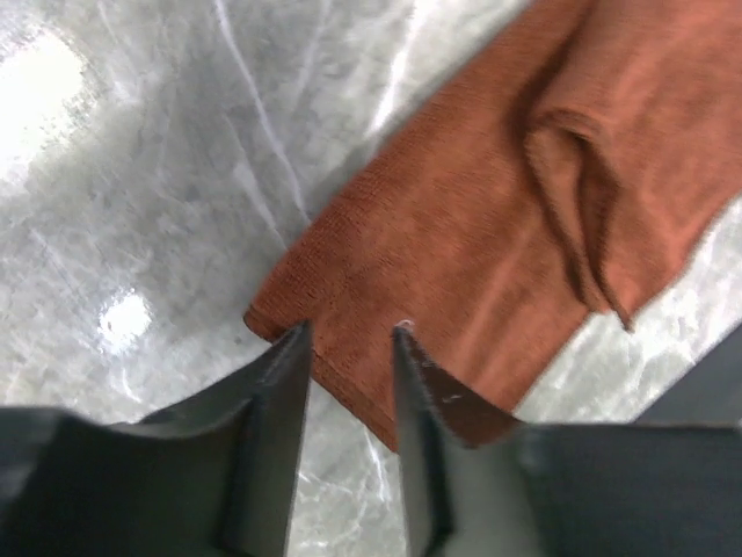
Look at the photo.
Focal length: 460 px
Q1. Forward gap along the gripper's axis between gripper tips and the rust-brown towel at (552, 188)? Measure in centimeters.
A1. I'd say 6.2 centimeters.

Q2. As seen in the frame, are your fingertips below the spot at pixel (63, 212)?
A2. Yes.

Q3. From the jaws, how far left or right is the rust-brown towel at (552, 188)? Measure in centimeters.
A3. 7.8 centimeters right, roughly.

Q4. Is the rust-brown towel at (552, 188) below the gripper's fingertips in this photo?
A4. No.

